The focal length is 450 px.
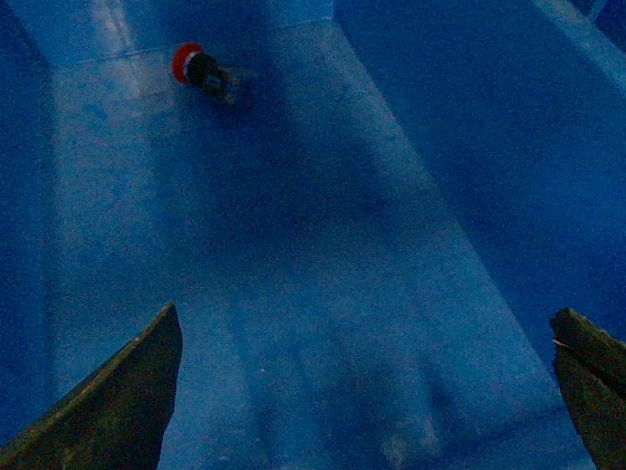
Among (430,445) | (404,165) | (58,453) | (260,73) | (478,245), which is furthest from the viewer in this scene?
(260,73)

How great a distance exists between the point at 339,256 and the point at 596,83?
0.197m

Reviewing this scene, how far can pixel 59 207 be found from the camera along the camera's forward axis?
0.364m

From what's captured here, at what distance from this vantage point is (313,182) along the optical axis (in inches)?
14.95

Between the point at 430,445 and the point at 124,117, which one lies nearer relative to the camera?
the point at 430,445

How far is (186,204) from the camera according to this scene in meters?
0.368

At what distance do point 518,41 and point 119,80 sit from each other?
1.190 feet

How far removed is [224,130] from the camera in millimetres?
409

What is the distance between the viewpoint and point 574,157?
22.4 centimetres

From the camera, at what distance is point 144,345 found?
0.086 m

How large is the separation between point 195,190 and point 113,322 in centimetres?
12.2

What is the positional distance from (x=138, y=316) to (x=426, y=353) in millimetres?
200

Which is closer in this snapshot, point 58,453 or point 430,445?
point 58,453

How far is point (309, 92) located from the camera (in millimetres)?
434

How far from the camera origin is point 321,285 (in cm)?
32.7

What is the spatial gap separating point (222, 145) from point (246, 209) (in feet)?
0.239

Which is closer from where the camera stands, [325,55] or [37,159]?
[37,159]

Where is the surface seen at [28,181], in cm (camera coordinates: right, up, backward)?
(-21.6, 4.1, -34.5)

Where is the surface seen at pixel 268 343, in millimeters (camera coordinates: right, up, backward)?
(-30, -73, -304)

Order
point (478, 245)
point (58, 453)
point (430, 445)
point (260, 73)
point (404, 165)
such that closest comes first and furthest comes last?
point (58, 453), point (430, 445), point (478, 245), point (404, 165), point (260, 73)

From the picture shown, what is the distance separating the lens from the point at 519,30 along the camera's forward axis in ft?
0.784

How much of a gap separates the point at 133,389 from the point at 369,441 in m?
0.228

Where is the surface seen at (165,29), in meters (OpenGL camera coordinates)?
(-0.147, 0.206, -0.450)
